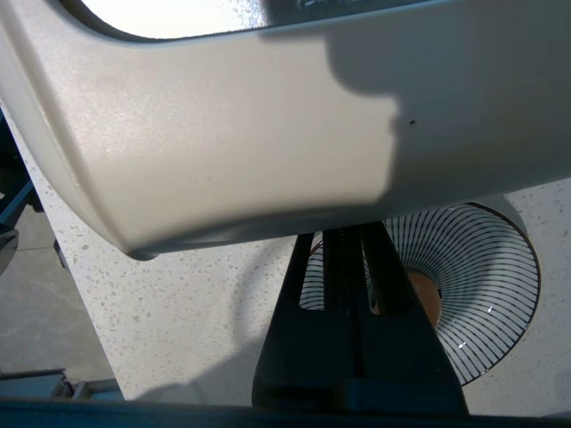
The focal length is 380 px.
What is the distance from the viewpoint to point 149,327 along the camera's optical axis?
0.969ft

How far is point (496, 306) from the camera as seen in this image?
281 millimetres

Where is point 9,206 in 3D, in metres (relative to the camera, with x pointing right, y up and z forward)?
(-0.538, 0.015, 0.762)

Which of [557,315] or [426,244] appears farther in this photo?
[557,315]

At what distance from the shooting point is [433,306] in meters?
0.249

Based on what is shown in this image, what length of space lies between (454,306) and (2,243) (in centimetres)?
78.3

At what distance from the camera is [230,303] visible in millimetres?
288

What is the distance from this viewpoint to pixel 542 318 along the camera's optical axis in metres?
0.315

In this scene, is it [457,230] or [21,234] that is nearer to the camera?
[457,230]

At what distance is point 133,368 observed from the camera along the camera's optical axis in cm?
31.5

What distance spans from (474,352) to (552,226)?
4.52 inches

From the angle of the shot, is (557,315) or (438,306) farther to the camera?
(557,315)

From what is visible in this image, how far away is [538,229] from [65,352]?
69.66 inches

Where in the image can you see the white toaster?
[251, 137]

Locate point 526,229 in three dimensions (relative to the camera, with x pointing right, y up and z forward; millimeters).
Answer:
(178, -12, 274)

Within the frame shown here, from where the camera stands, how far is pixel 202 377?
321 millimetres

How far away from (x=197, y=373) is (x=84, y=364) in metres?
1.557

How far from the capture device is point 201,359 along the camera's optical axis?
1.024 feet
